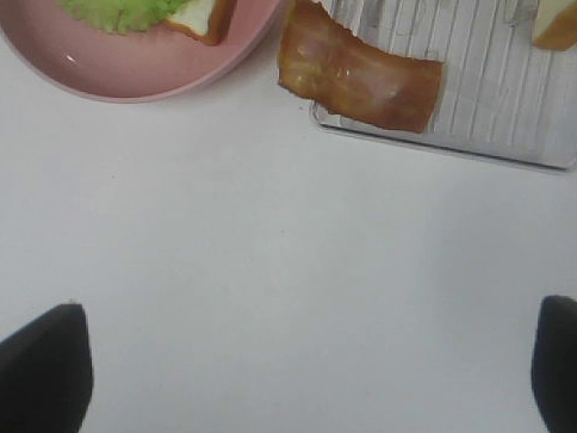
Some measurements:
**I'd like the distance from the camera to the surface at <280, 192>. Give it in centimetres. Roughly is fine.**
36 cm.

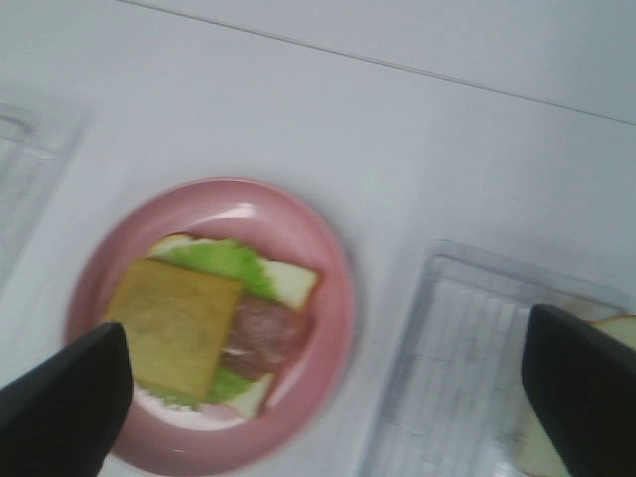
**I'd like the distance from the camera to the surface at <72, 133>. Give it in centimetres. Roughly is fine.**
43 cm.

